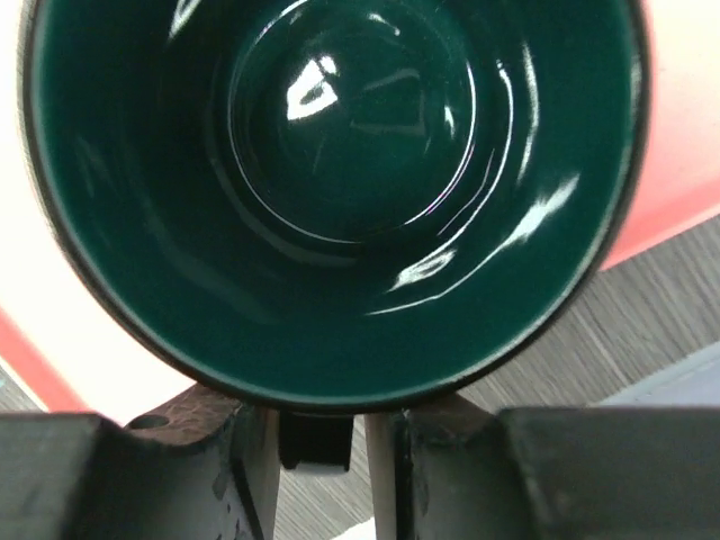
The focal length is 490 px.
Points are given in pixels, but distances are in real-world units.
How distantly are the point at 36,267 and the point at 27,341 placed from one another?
32 mm

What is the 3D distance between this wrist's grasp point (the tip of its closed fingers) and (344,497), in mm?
91

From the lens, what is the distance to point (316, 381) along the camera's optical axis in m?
0.081

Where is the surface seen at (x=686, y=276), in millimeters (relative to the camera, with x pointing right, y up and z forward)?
(105, -2, 161)

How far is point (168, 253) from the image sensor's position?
0.290ft

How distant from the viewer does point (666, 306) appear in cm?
16.5

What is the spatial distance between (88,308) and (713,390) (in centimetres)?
22.6

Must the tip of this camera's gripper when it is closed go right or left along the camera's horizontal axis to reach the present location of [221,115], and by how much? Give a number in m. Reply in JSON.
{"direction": "left", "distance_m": 0.022}

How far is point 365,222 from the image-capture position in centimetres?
12.1

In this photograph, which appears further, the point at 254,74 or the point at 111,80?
the point at 254,74

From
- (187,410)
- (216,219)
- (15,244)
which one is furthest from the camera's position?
(15,244)

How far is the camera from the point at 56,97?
0.069 metres

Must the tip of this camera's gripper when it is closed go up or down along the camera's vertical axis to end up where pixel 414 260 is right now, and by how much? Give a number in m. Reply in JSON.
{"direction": "up", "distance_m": 0.022}

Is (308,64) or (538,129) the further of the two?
(308,64)

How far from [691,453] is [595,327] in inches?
5.78

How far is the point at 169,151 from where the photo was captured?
0.100 m

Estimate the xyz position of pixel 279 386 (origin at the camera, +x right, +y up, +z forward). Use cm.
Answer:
(-1.3, -1.9, 7.9)

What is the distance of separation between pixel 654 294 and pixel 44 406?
0.737ft

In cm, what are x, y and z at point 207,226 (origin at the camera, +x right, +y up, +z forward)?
(-3.3, 0.9, 10.3)

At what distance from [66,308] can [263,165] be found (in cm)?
11.0

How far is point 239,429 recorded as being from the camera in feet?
0.236

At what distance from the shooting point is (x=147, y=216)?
0.291 feet

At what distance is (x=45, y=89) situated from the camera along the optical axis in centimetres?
6.7

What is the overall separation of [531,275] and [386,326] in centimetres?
2.8

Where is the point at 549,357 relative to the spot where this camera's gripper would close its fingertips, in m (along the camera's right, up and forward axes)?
(0.077, -0.010, 0.024)

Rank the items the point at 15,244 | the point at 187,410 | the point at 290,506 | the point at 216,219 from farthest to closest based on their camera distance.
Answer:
the point at 290,506 → the point at 15,244 → the point at 216,219 → the point at 187,410
